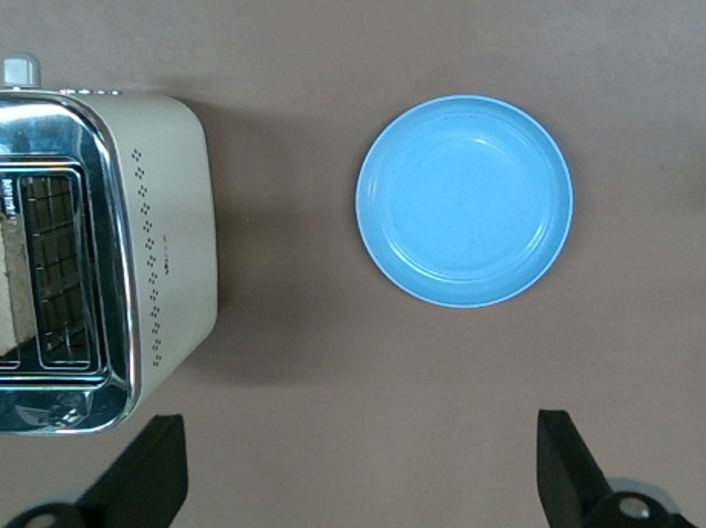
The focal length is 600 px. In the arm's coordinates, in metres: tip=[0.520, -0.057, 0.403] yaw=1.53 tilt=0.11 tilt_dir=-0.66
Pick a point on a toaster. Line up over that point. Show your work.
Toaster: at (97, 176)
Where the gripper would land: (419, 188)
Gap right in the image ≈ -0.210 m
Gap up in the image ≈ 0.039 m
Image right, in the arm's axes = (cos(yaw), sin(yaw)) = (cos(1.53), sin(1.53)) = (0.041, 0.999)
Image up, in the arm's axes = (-sin(yaw), cos(yaw)) = (-0.999, 0.041)
Move = gap right * image right + gap up * image up = -0.210 * (0.041, 0.999) + 0.039 * (-0.999, 0.041) = (-0.048, -0.208) m
New position = tip + move = (0.520, -0.057) + (-0.048, -0.208) = (0.472, -0.265) m
Distance to move = sqrt((-0.048)^2 + (-0.208)^2) = 0.213 m
Lined up to begin with (within 0.02 m)? 0.213 >= 0.02, so no
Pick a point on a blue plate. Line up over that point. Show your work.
Blue plate: at (464, 181)
Where the gripper would land: (419, 188)
Gap right in the image ≈ 0.043 m
Gap up in the image ≈ 0.007 m
Image right, in the arm's axes = (cos(yaw), sin(yaw)) = (cos(1.53), sin(1.53)) = (0.041, 0.999)
Image up, in the arm's axes = (-sin(yaw), cos(yaw)) = (-0.999, 0.041)
Move = gap right * image right + gap up * image up = 0.043 * (0.041, 0.999) + 0.007 * (-0.999, 0.041) = (-0.005, 0.043) m
New position = tip + move = (0.520, -0.057) + (-0.005, 0.043) = (0.515, -0.014) m
Distance to move = sqrt((-0.005)^2 + 0.043^2) = 0.043 m
Lined up to begin with (within 0.02 m)? 0.043 >= 0.02, so no
